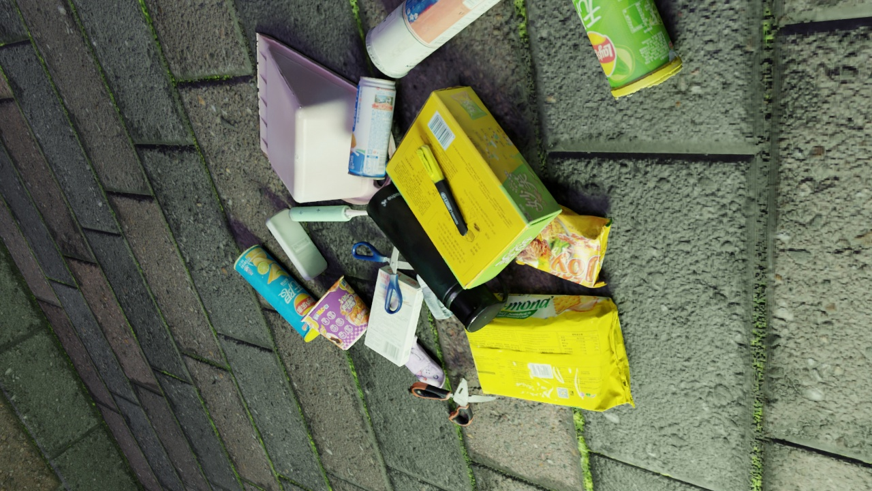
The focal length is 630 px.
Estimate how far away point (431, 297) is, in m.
0.981
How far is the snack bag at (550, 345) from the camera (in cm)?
87.4
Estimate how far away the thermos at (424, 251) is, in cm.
89.1
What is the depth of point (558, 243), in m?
0.778
